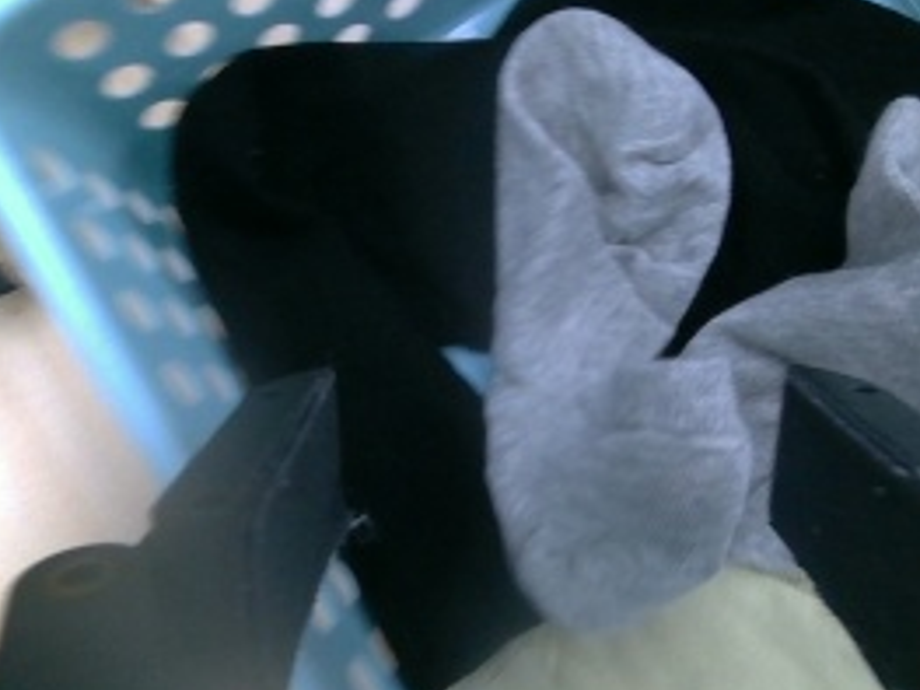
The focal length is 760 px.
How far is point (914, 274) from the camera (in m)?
0.159
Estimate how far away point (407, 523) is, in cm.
16.9
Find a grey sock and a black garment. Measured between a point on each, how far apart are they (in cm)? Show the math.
Grey sock: pixel (617, 439), depth ≈ 15.5 cm
Black garment: pixel (337, 134), depth ≈ 18.9 cm
Gap across the image ≈ 9.7 cm
Depth gap = 18.9 - 15.5 = 3.4 cm
Straight-line distance = √(gap across the image² + depth gap²) = √(9.7² + 3.4²) = 10.3 cm
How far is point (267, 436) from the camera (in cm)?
8.4
